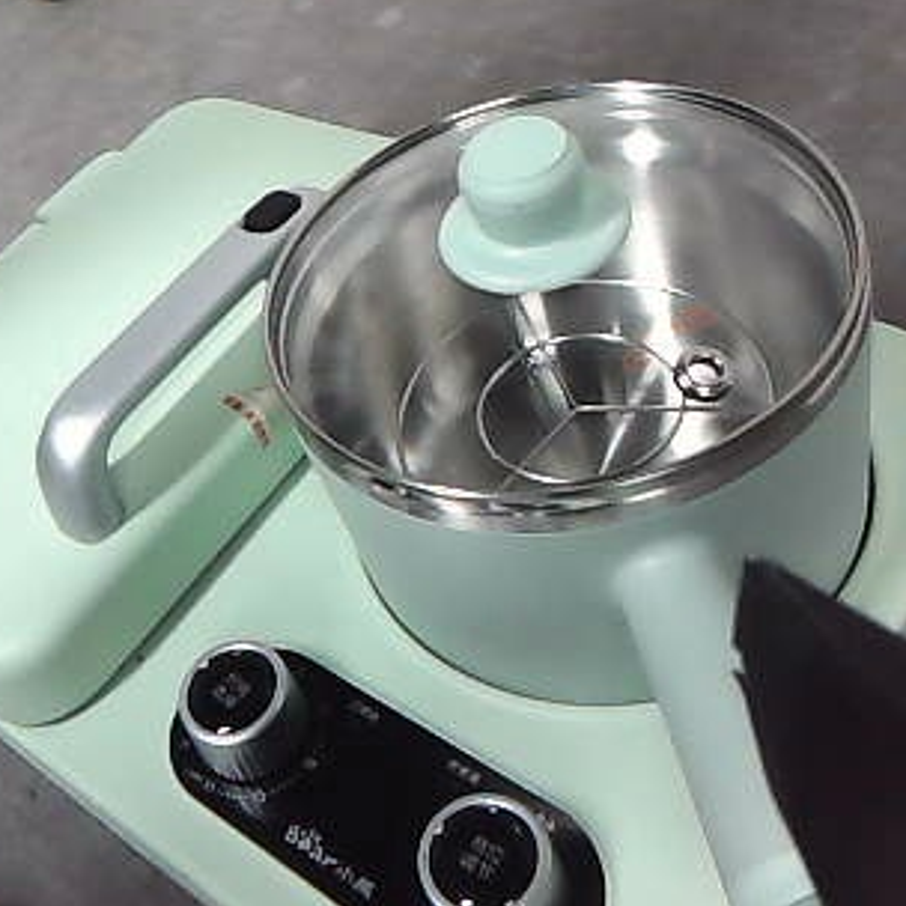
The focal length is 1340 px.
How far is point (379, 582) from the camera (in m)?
0.389
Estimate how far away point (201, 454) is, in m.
0.429
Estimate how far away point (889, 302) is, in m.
0.497
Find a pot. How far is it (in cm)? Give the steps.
Location: (570, 323)
Endpoints: (450, 659), (768, 117)
Span in the image = √((768 - 450)² + (659 - 117)²) = 628 px
Actual span ≈ 16.7 cm
Depth = focal length × actual span / span in the image = 1340 × 16.7 / 628 = 35.6 cm
